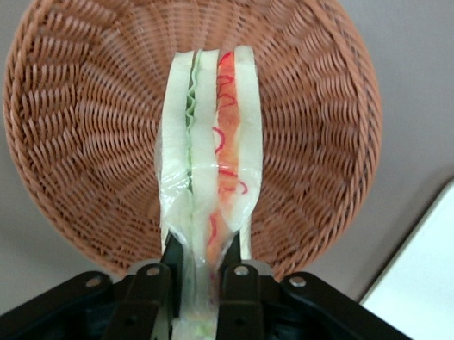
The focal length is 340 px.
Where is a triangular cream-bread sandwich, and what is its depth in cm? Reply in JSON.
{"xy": [208, 176], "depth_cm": 14.0}
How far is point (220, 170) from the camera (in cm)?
14.1
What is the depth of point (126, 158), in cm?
31.0
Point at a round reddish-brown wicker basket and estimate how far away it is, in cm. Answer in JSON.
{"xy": [67, 99], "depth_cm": 29.5}
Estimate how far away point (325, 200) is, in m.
0.277
